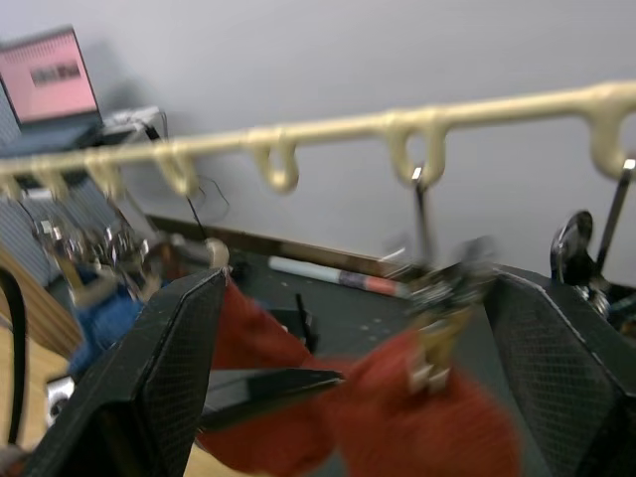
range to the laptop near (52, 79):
42.0 inches.
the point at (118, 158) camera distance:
5.6 inches.
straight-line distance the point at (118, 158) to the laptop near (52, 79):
47.5 inches.
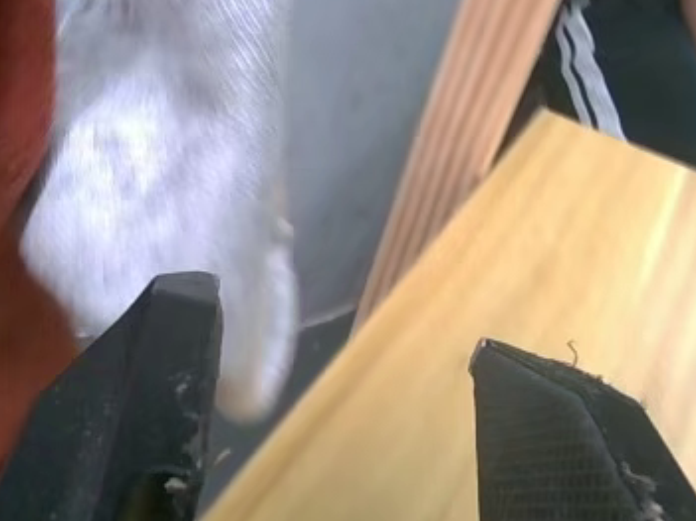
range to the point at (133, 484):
2.4 inches.
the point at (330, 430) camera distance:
11.2 inches.
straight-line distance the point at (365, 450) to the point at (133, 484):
8.9 inches.
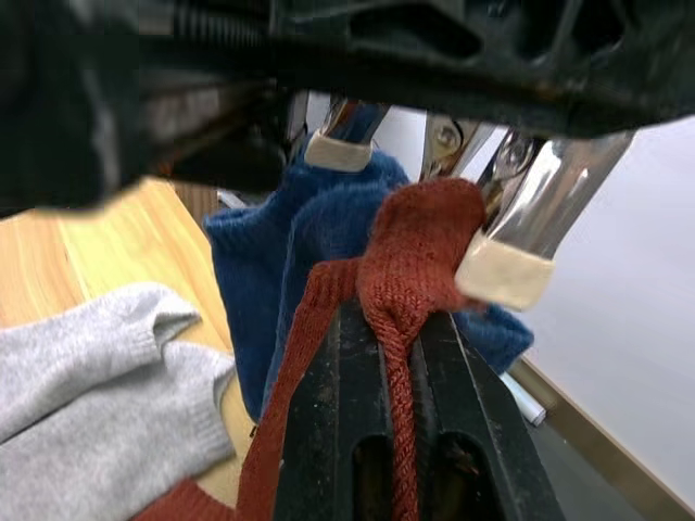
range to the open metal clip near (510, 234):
3.0 inches.
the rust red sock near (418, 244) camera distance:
3.1 inches.
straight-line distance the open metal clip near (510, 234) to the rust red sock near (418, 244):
0.6 inches.
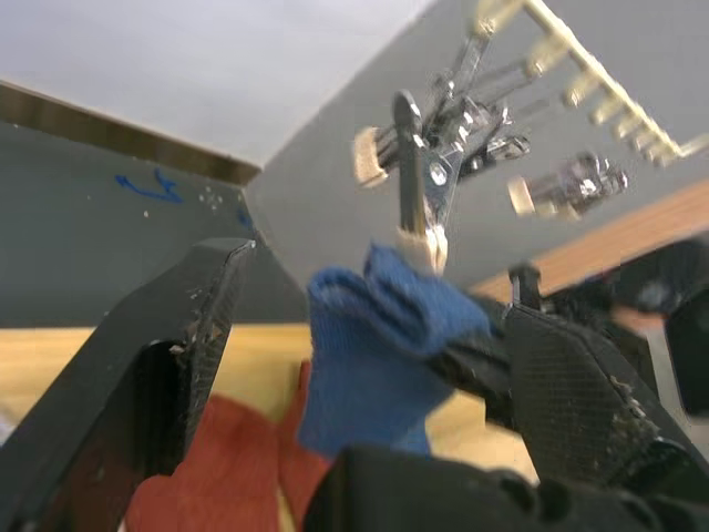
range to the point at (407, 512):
1.5 inches.
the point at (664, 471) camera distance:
2.4 inches.
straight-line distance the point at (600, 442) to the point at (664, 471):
0.3 inches.
